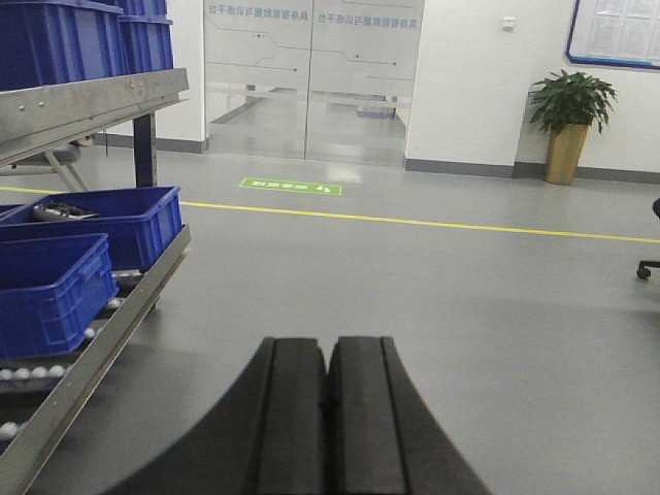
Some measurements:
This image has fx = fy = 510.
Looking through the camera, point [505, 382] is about 1.69m away.
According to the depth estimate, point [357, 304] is 2.12m from the camera.
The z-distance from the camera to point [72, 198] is 1.74m.
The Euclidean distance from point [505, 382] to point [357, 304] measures 0.66m.
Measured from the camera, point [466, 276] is 2.47m away.
